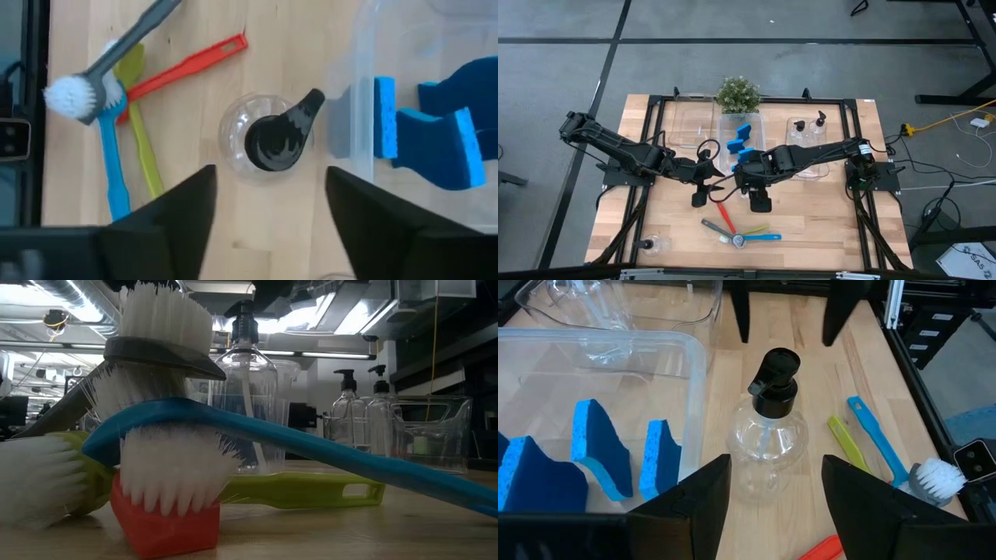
Q: Report the horizontal and vertical correction that brings the gripper in line with the sponge bin at pixel [353, 116]. I need it in m. Number only. Use signs: + is right and up.
A: [0.056, 0.013]
